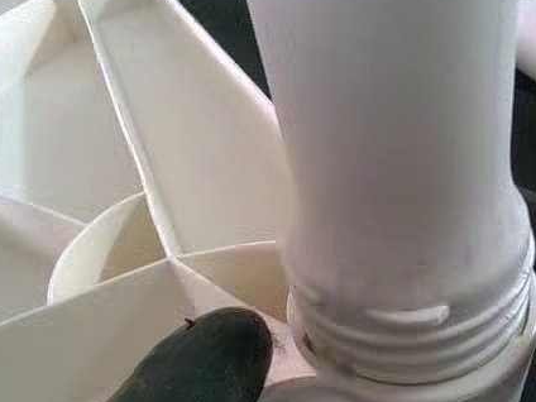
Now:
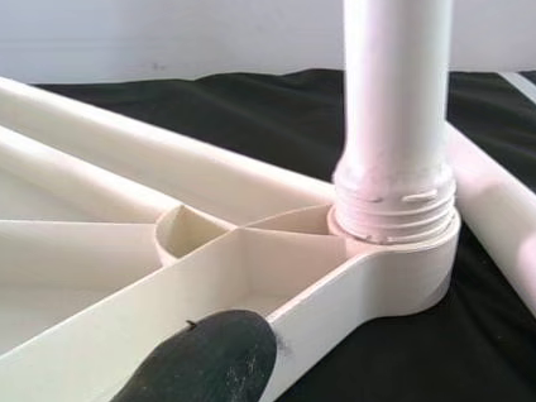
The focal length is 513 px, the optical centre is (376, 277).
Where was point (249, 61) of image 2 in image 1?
out of view
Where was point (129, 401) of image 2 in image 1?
on the gripper
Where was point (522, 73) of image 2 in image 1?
out of view
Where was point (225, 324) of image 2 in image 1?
on the gripper
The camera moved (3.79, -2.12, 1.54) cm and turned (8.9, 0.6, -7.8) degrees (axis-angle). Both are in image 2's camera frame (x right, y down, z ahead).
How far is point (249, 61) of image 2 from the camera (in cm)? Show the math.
Same point in image 1: out of view, so can't triangulate
Estimated depth ≈ 47.6 cm
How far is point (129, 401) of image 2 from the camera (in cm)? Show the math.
Same point in image 1: it moves with the camera, so can't triangulate
Estimated depth ≈ 6.5 cm
